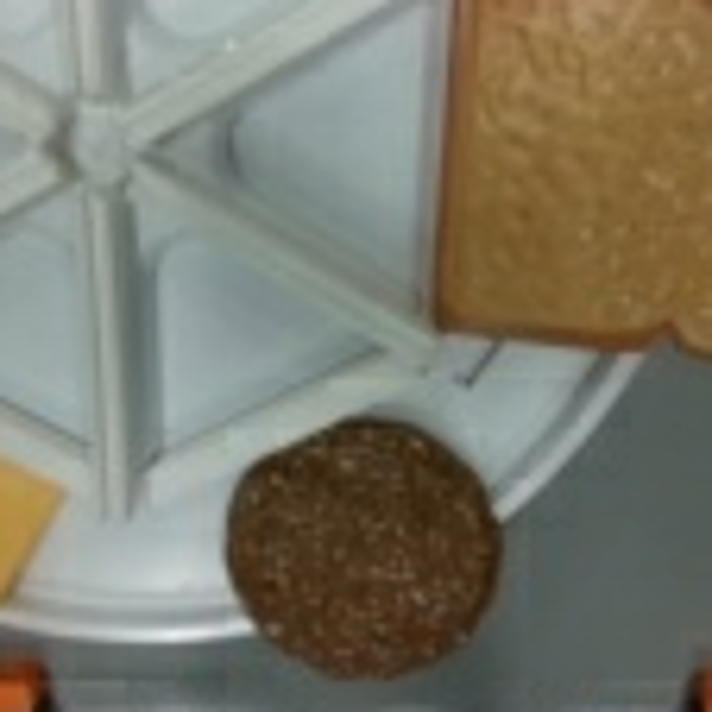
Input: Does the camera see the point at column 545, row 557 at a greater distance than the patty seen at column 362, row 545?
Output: Yes.
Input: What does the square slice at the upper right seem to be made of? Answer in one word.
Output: Bread
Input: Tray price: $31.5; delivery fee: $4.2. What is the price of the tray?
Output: The tray's price is $31.5.
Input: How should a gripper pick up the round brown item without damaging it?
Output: Hold it gently by its sides with light, even pressure so it doesn't crumble or dent.
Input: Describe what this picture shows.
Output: A round brown patty, a slice of bread and part of a yellow-orange square lie on or over a pale round tray with raised spokes, above a grey surface.
